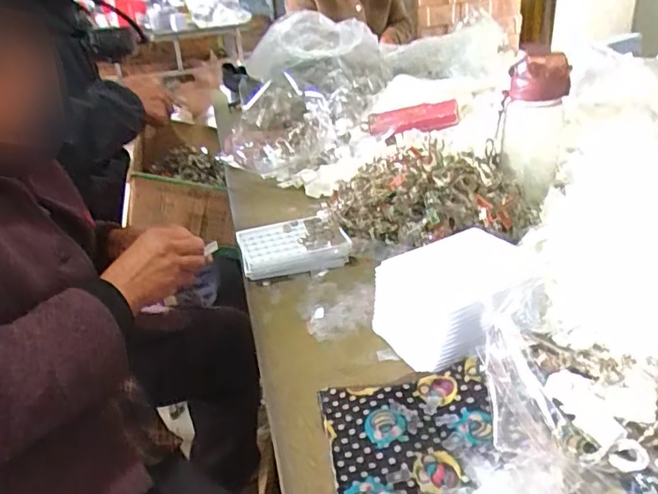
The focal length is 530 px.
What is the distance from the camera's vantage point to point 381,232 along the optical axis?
2.194 ft

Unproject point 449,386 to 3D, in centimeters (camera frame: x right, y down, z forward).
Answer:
(9.8, 11.4, 43.9)

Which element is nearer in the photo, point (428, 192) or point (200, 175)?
point (428, 192)

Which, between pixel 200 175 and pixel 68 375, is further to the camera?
pixel 200 175

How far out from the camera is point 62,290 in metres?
0.578

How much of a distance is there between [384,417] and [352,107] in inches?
32.25

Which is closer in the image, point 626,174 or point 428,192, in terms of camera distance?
point 428,192

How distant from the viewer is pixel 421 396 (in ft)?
1.427

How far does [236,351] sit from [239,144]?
0.370m

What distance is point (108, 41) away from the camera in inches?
22.05

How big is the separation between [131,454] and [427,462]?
40.3cm

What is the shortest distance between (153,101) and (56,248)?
1.955 ft

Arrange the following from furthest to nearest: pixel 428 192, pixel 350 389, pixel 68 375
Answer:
pixel 428 192, pixel 68 375, pixel 350 389

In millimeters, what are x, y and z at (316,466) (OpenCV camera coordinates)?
(-10, 166, 398)

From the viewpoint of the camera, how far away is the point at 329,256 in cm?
64.4

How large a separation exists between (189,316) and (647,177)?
767 millimetres

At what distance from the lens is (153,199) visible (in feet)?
3.365

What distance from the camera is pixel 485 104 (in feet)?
3.407

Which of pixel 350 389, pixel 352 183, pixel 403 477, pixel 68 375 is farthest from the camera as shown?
pixel 352 183

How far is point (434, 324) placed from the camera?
55.4 cm

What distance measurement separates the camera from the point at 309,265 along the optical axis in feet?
2.109

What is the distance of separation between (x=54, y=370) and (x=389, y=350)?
32.1 centimetres

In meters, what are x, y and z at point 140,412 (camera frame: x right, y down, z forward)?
(-0.245, 0.216, 0.671)
